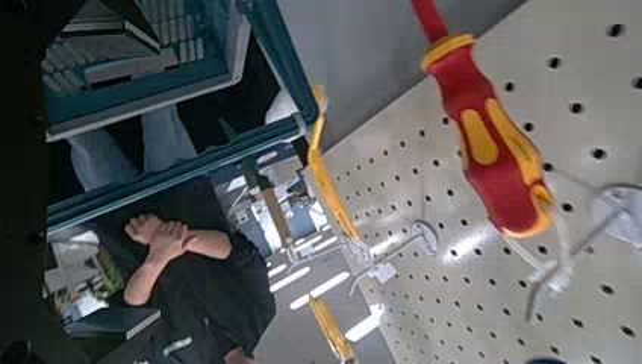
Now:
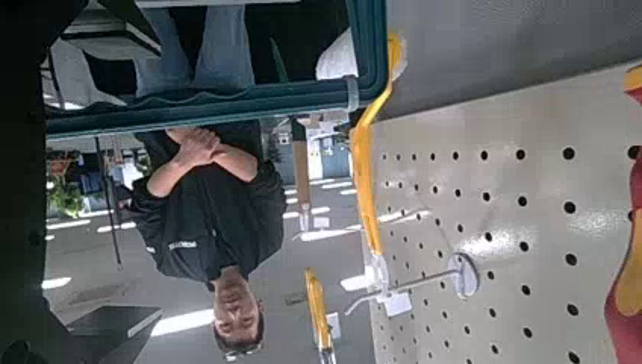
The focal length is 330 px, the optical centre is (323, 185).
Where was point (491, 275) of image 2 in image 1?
[441, 225]
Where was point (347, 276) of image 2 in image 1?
[349, 327]
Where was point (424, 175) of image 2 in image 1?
[371, 177]
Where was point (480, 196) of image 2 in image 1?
[411, 172]
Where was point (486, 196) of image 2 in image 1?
[415, 170]
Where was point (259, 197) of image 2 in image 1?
[240, 269]
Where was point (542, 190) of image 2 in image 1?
[443, 150]
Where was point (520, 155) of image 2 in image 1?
[422, 134]
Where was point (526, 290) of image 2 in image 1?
[464, 222]
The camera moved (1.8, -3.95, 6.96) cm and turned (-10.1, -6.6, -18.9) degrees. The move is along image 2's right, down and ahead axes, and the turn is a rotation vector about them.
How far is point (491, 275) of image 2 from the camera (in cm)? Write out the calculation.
Match in image 1: (441, 225)
Lens distortion: small
Without the rotation = (441, 225) rotated by (10.1, 6.6, 18.9) degrees = (472, 212)
Shift in y = 212 − 275 = -63 px
Pixels from centre = 212 − 185 = 27 px
Depth = (focal length × move down − pixels from centre × move ahead) / shift = (330 × (-3.95) − 27 × 6.96) / (-63) = (-1303.5 − 187.92) / (-63) = -1491.42 / (-63) = 23.7 cm
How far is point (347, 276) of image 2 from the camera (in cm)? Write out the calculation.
Match in image 1: (349, 327)
Lens distortion: small
Without the rotation = (349, 327) rotated by (10.1, 6.6, 18.9) degrees = (348, 271)
Shift in y = 271 − 276 = -5 px, too small to triangulate
Estimated depth ≈ 378.5 cm
